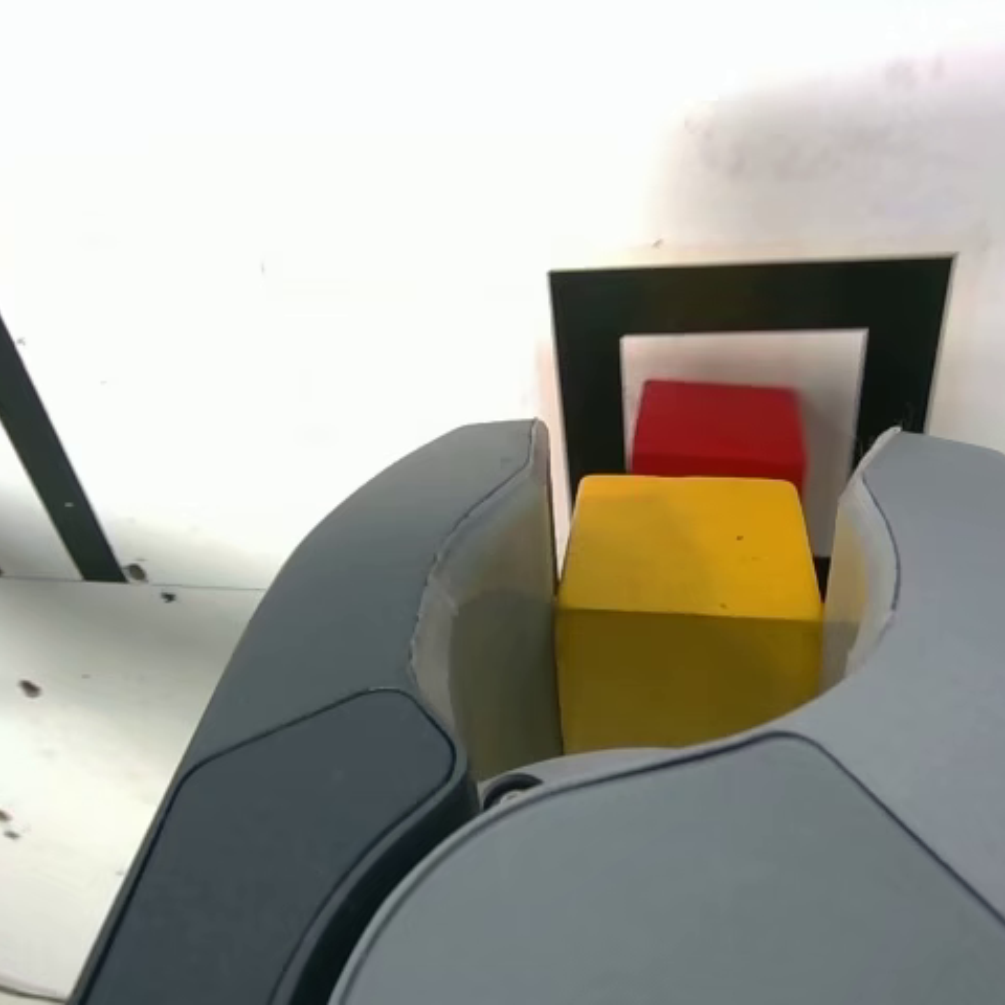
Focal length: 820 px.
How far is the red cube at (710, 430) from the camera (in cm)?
19.6
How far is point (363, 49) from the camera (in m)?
0.188
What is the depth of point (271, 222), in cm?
21.5
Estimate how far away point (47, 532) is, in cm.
29.3
